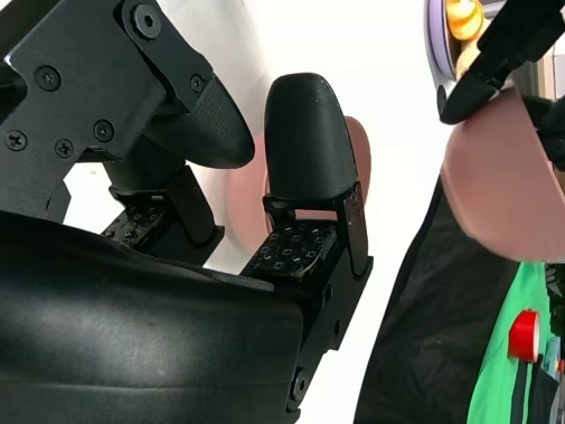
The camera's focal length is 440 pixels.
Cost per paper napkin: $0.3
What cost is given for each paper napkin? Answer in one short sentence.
Each paper napkin costs $0.3.
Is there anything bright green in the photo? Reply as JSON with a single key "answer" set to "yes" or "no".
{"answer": "yes"}
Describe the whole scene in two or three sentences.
Black robotic fingers fill the left and middle of the view, above a white surface with a round pink dish behind them. On the right, another black gripper holds a pink bowl, and a purple-rimmed container with orange and yellow things in it is near the top. Black and bright green material and a round red object are at the lower right.
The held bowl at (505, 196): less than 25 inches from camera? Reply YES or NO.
YES.
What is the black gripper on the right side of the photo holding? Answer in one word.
Bowl
